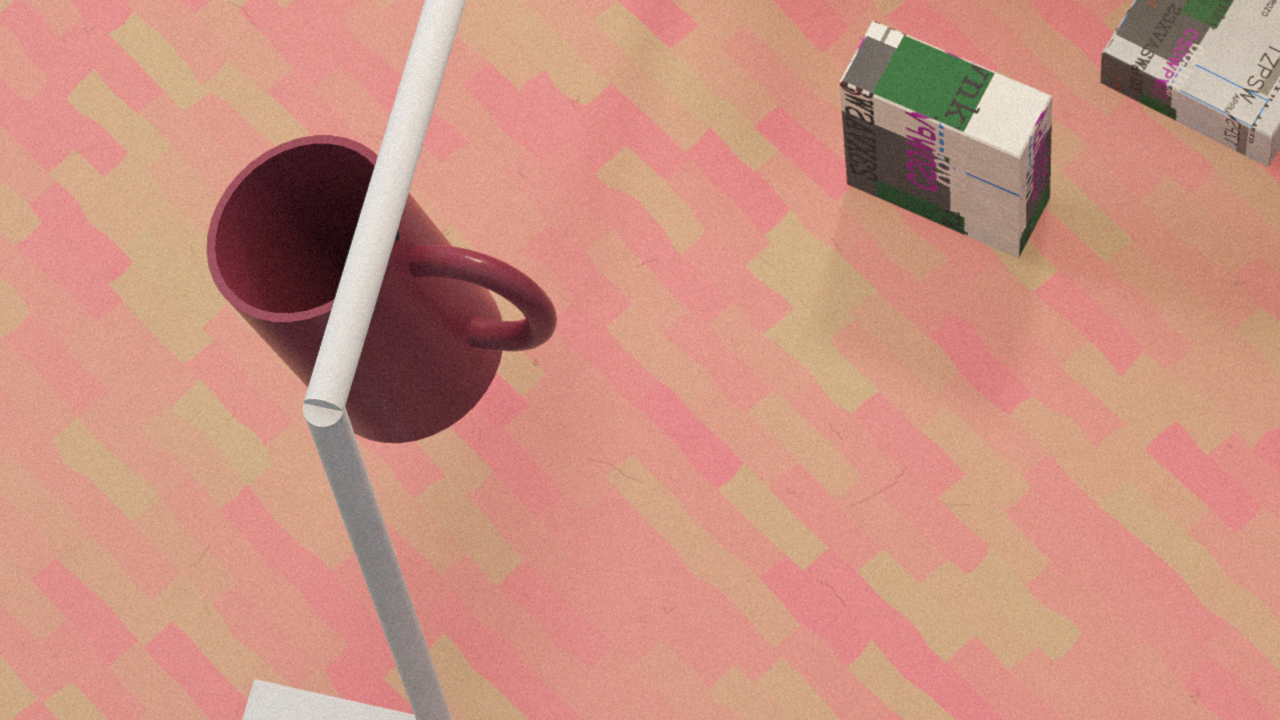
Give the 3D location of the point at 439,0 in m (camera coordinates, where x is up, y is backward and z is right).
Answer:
(0.111, -1.448, -0.062)

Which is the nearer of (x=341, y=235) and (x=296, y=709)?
(x=341, y=235)

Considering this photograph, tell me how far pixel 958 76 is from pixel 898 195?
0.084 m

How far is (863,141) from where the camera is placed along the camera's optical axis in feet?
5.803

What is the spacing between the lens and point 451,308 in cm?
149.4

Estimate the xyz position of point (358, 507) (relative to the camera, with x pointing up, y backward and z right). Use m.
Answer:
(-0.046, -1.465, -0.088)

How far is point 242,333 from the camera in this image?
1809 mm

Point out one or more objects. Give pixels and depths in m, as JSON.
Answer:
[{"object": "mug", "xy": [418, 305], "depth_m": 1.476}]

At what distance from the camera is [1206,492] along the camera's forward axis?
175.5cm

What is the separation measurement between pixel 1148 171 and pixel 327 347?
501mm

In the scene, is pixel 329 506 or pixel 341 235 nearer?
pixel 341 235

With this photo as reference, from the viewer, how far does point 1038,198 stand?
1782 millimetres

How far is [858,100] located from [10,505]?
1.181 ft

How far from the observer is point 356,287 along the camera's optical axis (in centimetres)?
141.2

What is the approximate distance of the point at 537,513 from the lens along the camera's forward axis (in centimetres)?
177.1

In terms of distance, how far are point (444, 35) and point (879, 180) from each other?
0.383 m

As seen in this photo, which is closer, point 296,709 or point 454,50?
point 296,709

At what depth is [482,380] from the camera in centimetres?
152.3
